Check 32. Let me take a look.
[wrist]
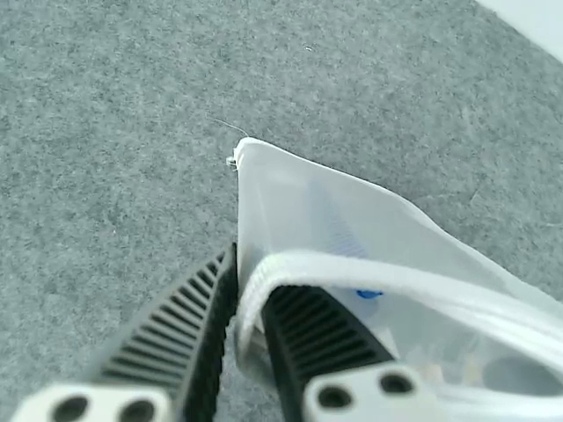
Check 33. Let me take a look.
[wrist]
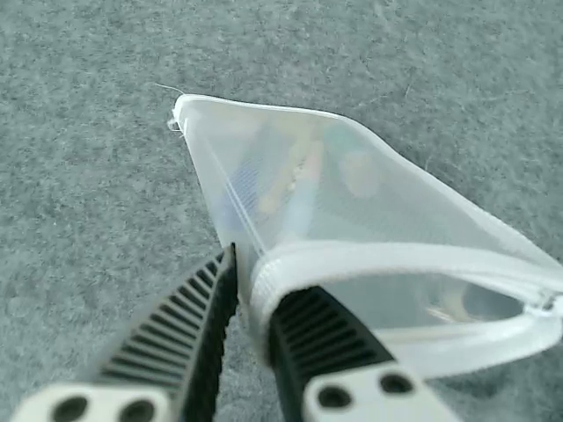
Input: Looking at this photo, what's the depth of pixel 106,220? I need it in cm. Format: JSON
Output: {"answer_cm": 26.5}
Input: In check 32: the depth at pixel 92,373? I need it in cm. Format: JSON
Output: {"answer_cm": 7.9}
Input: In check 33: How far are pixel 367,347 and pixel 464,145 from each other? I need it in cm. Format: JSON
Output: {"answer_cm": 25.1}
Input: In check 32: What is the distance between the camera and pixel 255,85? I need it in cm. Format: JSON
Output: {"answer_cm": 28.8}
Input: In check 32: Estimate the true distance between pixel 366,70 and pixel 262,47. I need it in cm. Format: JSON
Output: {"answer_cm": 8.0}
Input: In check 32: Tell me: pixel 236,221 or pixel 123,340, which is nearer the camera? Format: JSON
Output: {"answer": "pixel 123,340"}
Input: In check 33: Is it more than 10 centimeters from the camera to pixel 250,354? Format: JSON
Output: {"answer": true}
